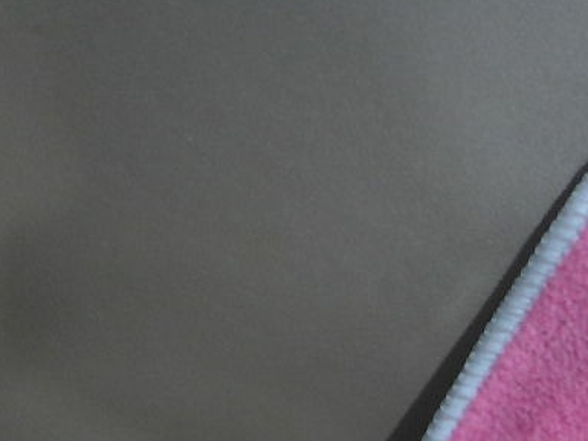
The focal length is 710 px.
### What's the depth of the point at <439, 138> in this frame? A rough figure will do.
16 cm

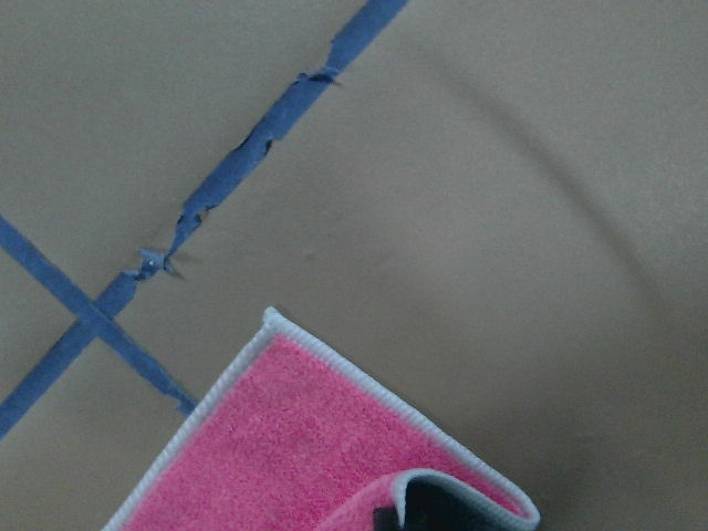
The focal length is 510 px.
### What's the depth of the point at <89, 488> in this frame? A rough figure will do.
22 cm

